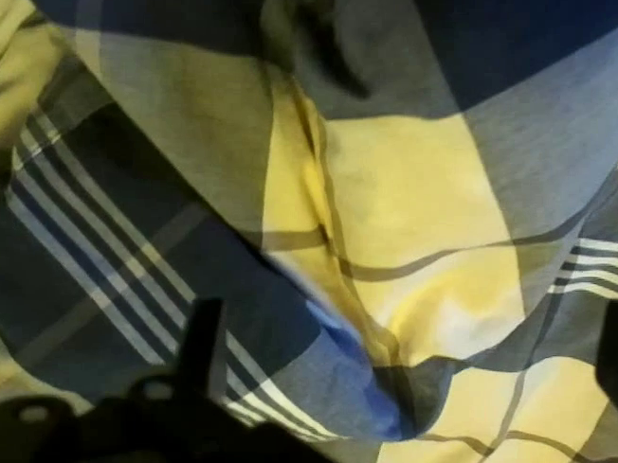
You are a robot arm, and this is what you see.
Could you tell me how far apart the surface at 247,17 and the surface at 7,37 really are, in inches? approx 6.6 in
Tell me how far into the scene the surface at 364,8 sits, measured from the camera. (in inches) It's roughly 9.4 in from the lens.
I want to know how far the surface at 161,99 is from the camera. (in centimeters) 28.7 cm, roughly.
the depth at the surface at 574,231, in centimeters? Approximately 29.8 cm.
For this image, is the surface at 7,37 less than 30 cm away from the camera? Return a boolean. false
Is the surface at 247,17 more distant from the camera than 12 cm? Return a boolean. true
